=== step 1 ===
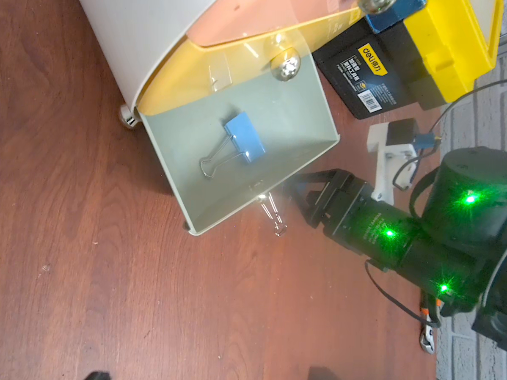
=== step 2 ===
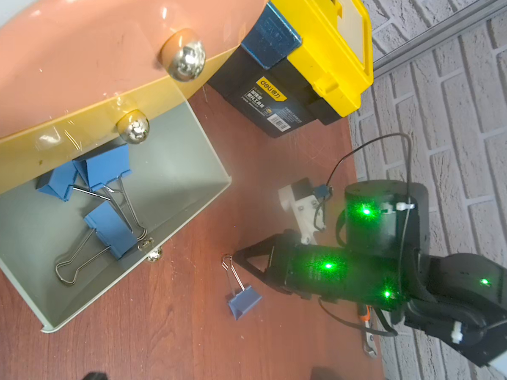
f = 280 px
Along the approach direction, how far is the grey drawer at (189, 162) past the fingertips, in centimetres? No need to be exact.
Approximately 25 cm

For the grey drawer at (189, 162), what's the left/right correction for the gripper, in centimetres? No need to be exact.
Left by 3 cm

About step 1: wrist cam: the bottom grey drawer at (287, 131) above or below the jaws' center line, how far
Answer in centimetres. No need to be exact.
Up by 2 cm

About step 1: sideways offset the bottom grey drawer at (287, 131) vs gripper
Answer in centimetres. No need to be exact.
Right by 9 cm

